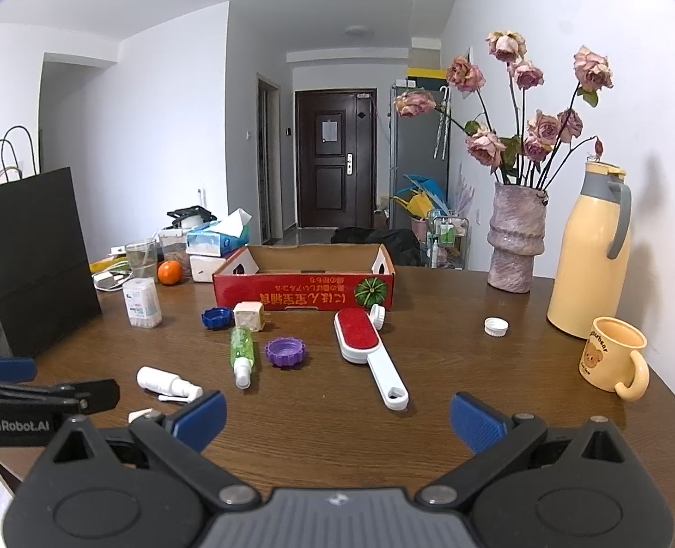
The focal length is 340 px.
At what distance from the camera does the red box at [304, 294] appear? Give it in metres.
Approximately 0.601 metres.
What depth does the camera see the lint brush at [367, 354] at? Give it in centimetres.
Roughly 43.7 centimetres from the viewpoint.
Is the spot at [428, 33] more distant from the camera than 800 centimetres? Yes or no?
no
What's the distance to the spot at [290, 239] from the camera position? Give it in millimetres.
Around 4424 millimetres.
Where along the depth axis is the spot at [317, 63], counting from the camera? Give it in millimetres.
Close to 4323 millimetres.
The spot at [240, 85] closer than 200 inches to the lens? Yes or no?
yes
